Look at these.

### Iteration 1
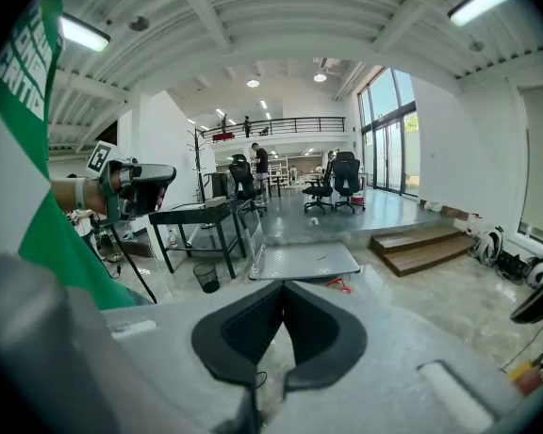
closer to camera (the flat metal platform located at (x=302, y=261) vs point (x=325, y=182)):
The flat metal platform located at (x=302, y=261)
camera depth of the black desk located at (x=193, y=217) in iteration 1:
1.36 metres
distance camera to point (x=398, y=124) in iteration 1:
2.85 metres

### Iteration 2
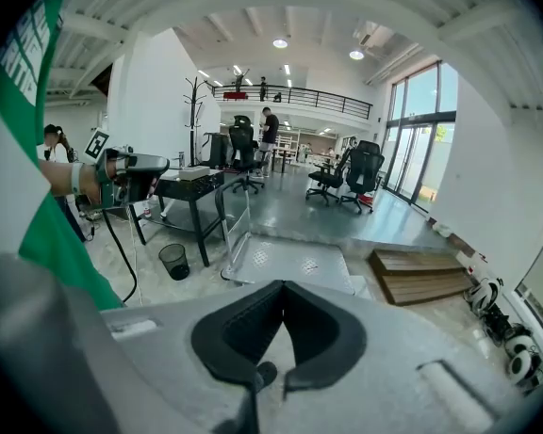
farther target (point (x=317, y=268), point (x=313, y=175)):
Point (x=313, y=175)
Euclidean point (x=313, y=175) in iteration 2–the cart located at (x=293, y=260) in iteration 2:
1.57 metres
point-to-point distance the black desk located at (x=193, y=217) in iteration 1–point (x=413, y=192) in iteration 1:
5.06 metres
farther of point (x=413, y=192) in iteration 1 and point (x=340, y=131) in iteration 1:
Point (x=340, y=131) in iteration 1
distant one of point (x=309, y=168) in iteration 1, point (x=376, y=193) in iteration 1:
Point (x=309, y=168) in iteration 1
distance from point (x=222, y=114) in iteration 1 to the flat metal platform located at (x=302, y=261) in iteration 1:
8.56 metres
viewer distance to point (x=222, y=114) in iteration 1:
6.61 metres
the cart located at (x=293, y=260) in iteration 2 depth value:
1.29 metres
